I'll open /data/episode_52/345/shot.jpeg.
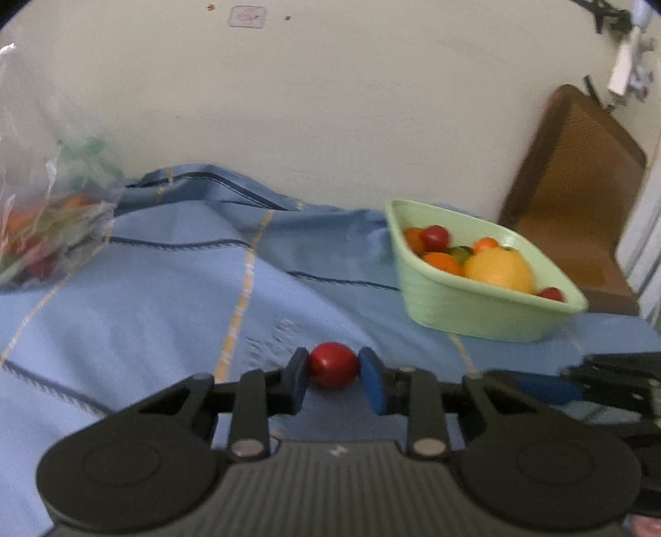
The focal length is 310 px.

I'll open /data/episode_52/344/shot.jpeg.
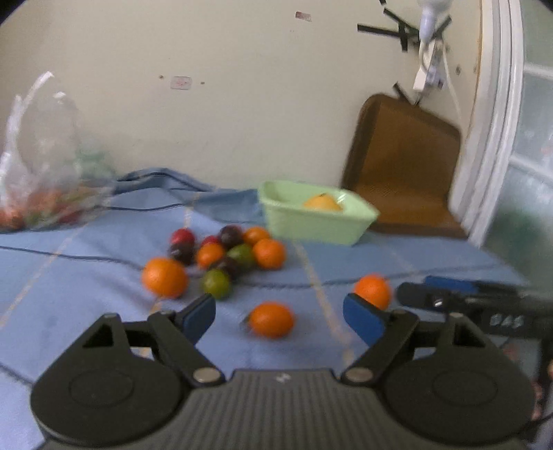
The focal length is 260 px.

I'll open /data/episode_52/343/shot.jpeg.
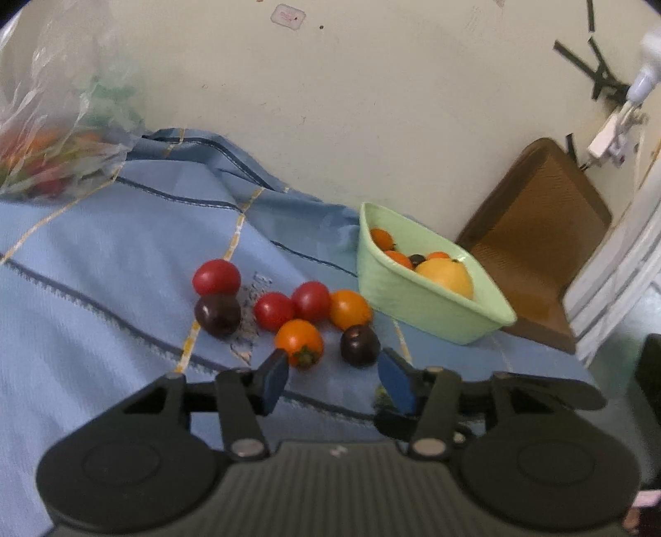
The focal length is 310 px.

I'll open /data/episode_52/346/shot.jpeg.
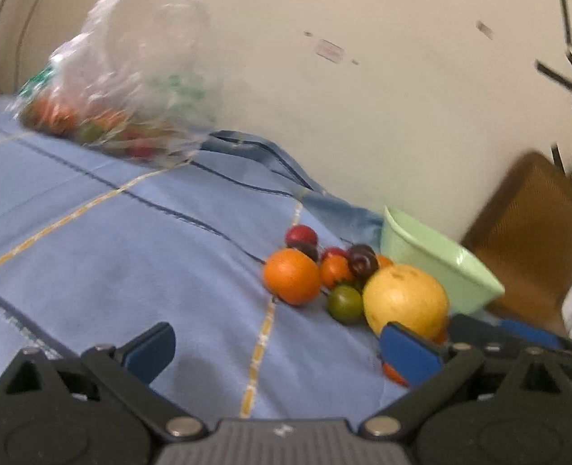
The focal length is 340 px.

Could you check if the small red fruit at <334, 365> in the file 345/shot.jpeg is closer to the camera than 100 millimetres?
no
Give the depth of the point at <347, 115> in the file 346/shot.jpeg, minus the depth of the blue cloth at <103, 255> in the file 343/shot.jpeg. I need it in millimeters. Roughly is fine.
302 millimetres
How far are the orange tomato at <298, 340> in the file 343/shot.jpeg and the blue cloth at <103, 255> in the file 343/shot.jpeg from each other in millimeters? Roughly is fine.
149 millimetres
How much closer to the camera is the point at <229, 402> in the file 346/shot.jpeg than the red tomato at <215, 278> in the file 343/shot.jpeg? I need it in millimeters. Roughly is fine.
37 millimetres
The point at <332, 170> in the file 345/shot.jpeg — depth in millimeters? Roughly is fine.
318 millimetres
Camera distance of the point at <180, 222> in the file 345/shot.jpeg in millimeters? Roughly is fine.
250 millimetres
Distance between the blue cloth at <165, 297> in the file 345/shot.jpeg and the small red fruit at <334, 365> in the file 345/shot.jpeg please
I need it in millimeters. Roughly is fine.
129 millimetres
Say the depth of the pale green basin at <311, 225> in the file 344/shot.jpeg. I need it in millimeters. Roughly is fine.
343 millimetres
